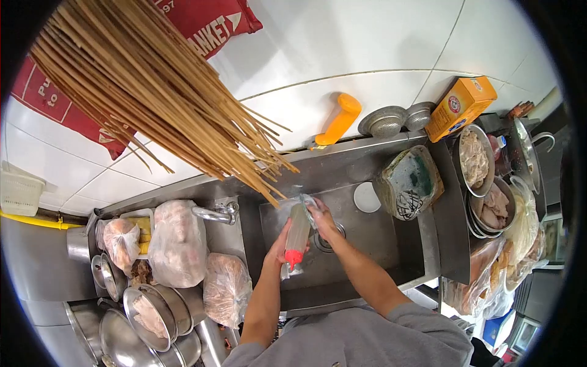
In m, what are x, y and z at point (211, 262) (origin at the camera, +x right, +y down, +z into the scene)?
(-0.205, 0.212, 0.463)

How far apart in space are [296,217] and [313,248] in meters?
0.20

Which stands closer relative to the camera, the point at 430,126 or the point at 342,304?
the point at 430,126

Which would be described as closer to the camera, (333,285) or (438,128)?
(438,128)

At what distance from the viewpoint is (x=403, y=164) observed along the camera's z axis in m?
0.40

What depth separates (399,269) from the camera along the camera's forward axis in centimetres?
55.8

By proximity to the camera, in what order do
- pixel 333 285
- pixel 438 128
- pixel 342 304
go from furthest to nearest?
pixel 333 285, pixel 342 304, pixel 438 128

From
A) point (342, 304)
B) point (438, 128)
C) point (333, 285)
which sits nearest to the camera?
point (438, 128)

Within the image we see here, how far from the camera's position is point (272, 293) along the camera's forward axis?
423 millimetres

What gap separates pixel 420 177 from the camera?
383 millimetres

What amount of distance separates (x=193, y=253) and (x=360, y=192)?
580 millimetres

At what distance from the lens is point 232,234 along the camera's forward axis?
512 millimetres

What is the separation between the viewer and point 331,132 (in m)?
0.31

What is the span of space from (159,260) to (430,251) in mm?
733

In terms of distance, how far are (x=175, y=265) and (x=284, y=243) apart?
0.994 feet

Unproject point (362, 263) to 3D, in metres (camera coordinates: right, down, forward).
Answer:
(0.178, 0.183, 0.393)

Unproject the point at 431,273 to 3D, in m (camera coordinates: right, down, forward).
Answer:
(0.418, 0.255, 0.378)

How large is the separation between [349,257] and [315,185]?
0.28 metres

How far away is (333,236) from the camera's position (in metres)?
0.49

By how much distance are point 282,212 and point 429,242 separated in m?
0.52

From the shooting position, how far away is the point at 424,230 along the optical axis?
422 mm

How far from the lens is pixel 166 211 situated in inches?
17.79
